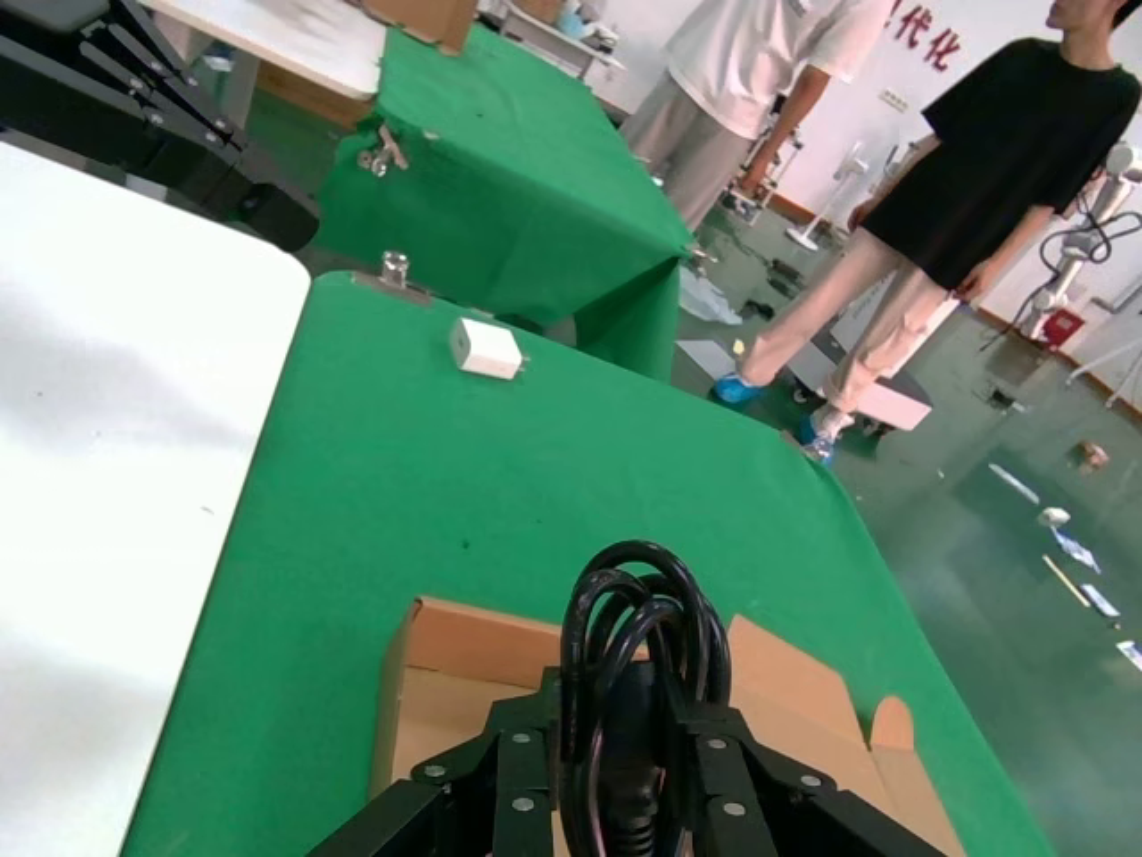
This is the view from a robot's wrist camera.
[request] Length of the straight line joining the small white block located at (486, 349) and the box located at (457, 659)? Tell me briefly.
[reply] Close to 31.4 cm.
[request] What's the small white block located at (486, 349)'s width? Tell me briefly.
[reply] The small white block located at (486, 349): about 6.5 cm.
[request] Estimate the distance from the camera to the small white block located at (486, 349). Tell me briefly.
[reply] Close to 61.2 cm.
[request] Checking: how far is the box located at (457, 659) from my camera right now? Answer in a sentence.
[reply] It's 36.4 cm away.
